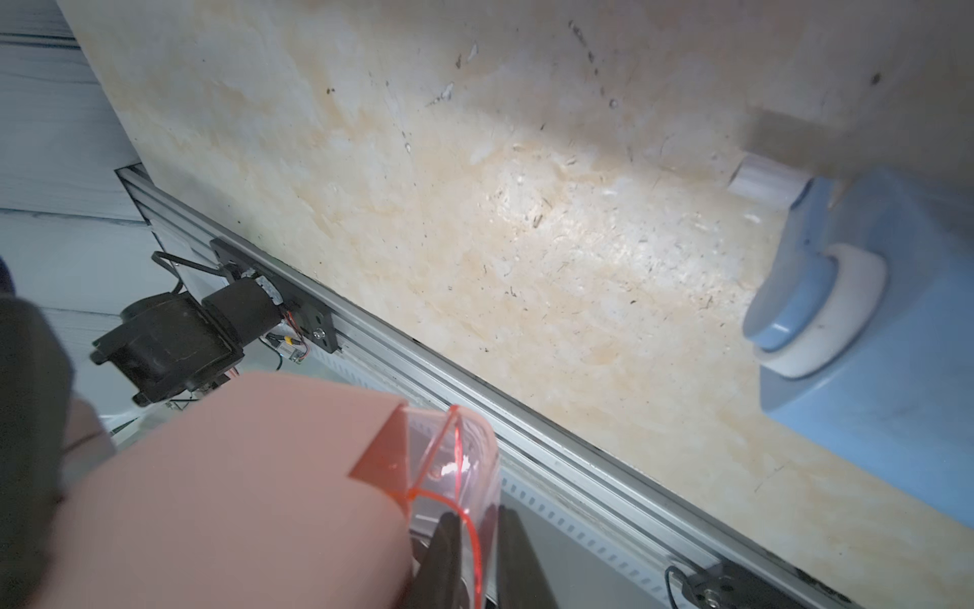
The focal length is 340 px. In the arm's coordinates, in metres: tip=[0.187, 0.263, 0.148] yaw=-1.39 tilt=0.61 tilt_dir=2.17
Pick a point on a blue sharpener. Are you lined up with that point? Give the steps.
Blue sharpener: at (870, 343)
Spot straight below the gripper: (619, 279)
Gap right in the picture ≈ 0.065 m
Gap up in the picture ≈ 0.047 m, ignoring height (the point only appears below the landing spot because of the viewpoint)
Picture right, in the arm's axes = (cos(yaw), sin(yaw)) = (cos(-1.39), sin(-1.39)) = (0.180, -0.984)
Picture up, in the arm's axes = (-sin(yaw), cos(yaw)) = (0.984, 0.180)
Move = gap right * picture right + gap up * picture up = 0.065 * (0.180, -0.984) + 0.047 * (0.984, 0.180) = (0.058, -0.056) m
New position = tip + move = (0.187, 0.263) + (0.058, -0.056) = (0.245, 0.207) m
Distance to move = sqrt(0.058^2 + (-0.056)^2) = 0.081 m
Lined up (within 0.02 m)? 0.081 >= 0.02, so no
